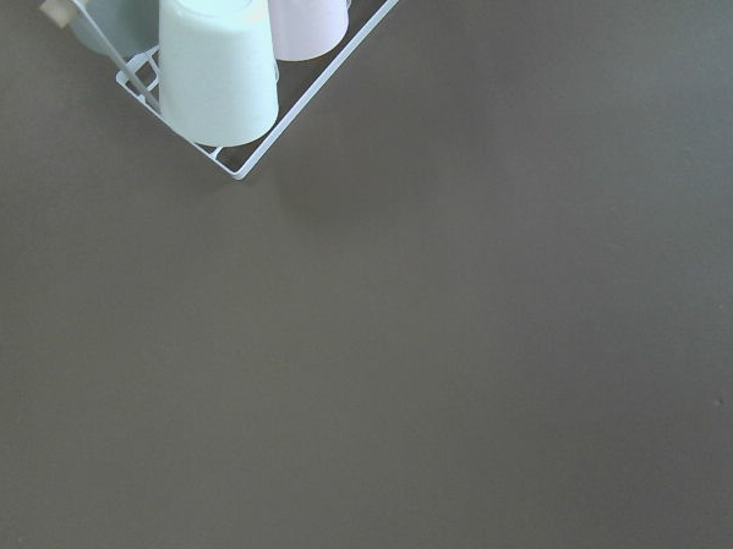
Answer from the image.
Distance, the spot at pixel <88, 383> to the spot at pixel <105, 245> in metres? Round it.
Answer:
0.11 meters.
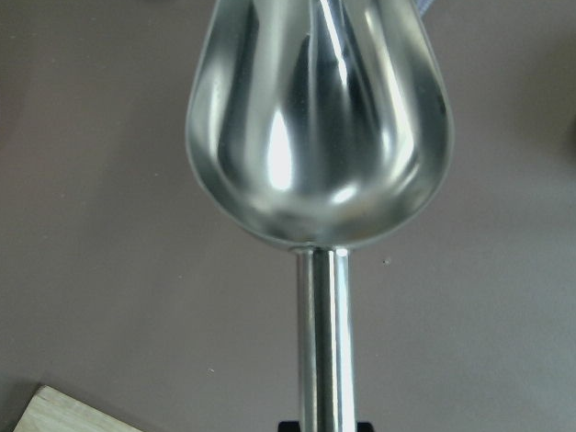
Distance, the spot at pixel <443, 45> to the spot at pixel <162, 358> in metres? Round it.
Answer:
0.38 meters.
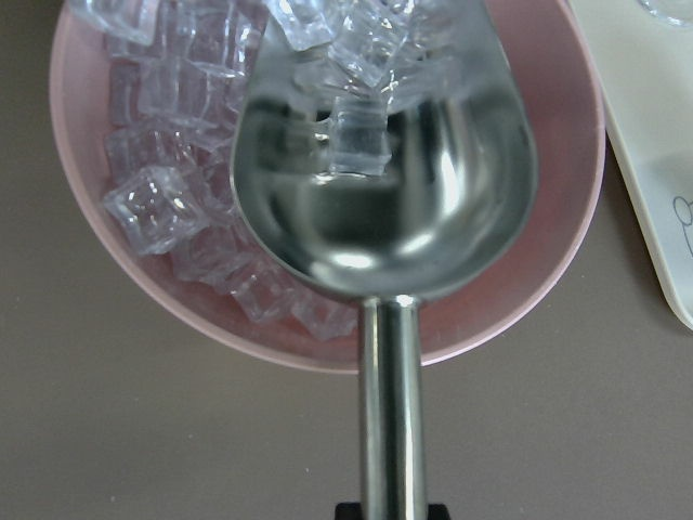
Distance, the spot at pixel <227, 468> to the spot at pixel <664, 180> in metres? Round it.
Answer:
0.31 meters.
